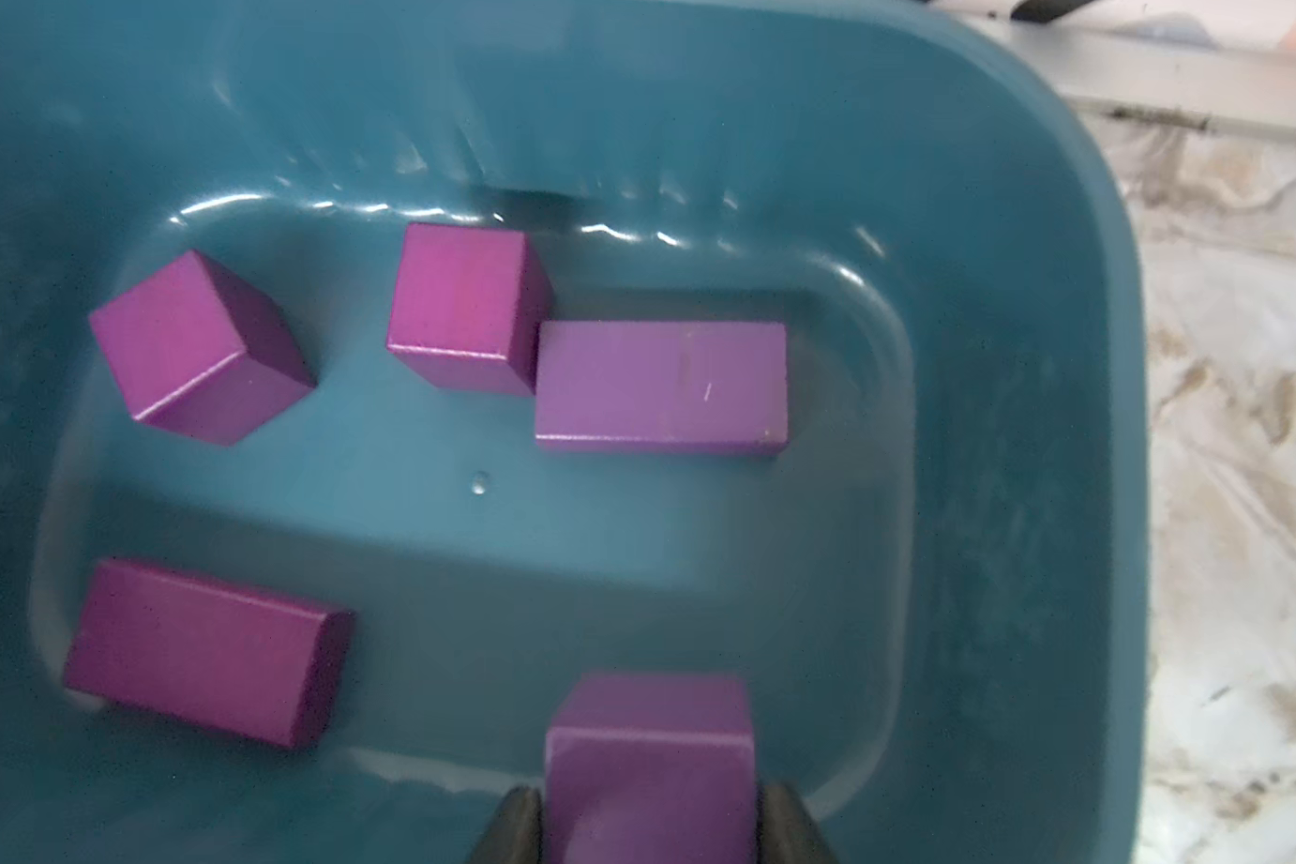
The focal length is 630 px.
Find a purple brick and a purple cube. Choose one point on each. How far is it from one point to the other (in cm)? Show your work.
Purple brick: at (222, 656), depth: about 14.5 cm
Purple cube: at (648, 741), depth: about 8.6 cm
Gap across the image: about 9.8 cm
Depth gap = 14.5 - 8.6 = 5.9 cm
Total distance = sqrt(gap across the image^2 + depth gap^2) = sqrt(9.8^2 + 5.9^2) = 11.4 cm
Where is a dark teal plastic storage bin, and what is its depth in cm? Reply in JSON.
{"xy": [92, 104], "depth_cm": 14.6}
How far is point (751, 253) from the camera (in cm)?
16.9
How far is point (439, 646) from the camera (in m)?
0.158
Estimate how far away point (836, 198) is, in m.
0.149
